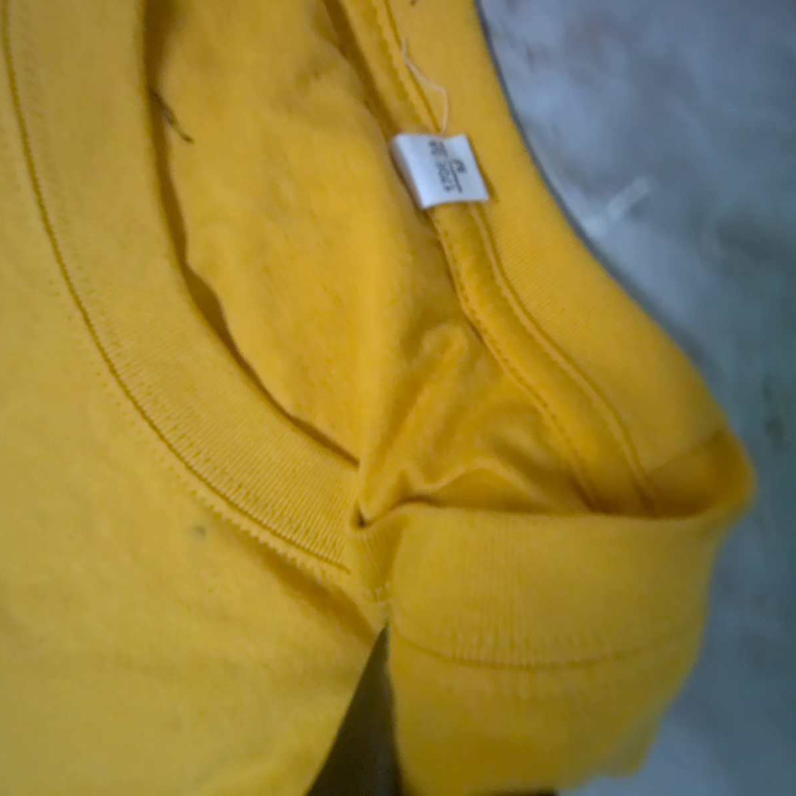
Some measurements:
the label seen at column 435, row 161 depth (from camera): 9.1 centimetres
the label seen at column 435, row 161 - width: 1.6 centimetres
